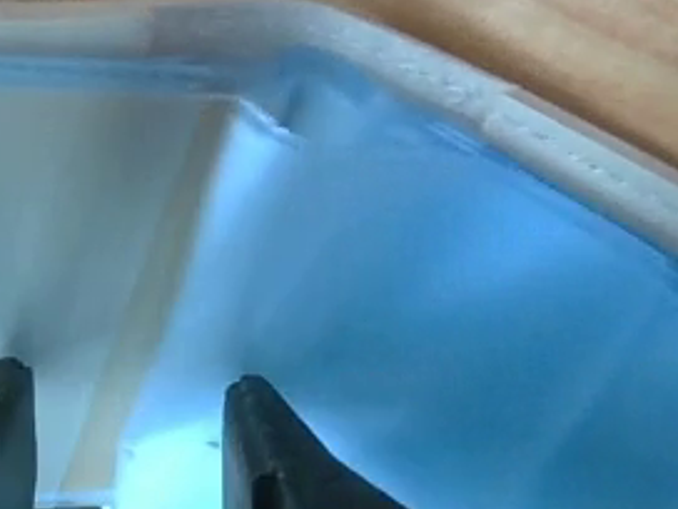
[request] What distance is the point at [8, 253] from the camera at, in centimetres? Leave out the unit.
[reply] 13.1
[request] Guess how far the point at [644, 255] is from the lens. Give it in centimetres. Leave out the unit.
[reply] 12.1
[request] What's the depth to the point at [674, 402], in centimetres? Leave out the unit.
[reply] 12.4
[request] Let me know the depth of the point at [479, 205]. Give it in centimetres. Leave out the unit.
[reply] 12.7
